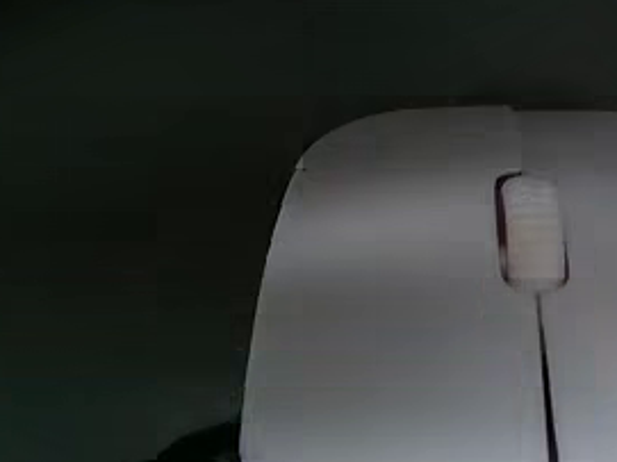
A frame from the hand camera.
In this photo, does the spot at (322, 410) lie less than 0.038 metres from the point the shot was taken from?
no
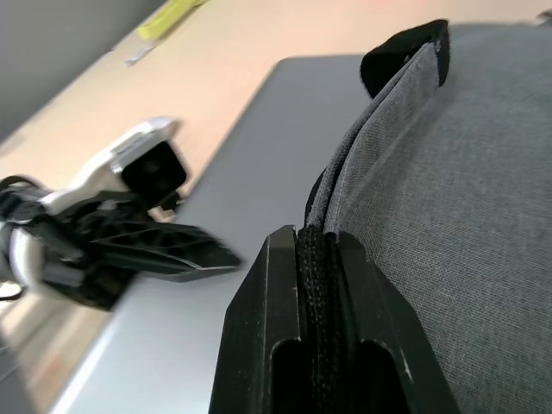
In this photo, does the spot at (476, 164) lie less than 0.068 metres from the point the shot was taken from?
no
